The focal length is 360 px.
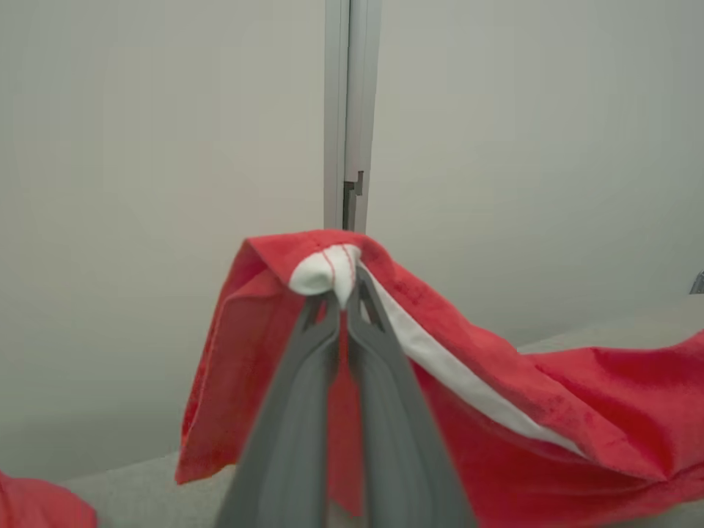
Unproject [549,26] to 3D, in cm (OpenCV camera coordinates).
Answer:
(27.8, -33.5, 48.2)

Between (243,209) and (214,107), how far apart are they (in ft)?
0.394

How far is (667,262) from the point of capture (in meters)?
0.806

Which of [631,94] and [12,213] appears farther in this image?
[631,94]

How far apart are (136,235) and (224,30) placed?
0.247m

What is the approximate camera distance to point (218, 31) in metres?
0.361

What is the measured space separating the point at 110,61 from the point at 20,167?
0.141 metres

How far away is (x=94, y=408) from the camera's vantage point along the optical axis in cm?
47.7

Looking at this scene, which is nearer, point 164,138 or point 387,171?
point 164,138

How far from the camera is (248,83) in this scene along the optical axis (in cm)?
39.0

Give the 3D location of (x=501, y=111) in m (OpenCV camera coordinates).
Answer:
(0.217, -0.222, 0.511)

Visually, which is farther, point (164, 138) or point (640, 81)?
point (640, 81)

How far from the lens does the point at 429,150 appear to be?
0.501 meters

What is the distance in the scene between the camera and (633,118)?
599 millimetres

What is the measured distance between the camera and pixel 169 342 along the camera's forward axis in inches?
18.83

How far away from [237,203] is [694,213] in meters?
0.963

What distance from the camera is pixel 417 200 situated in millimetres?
528
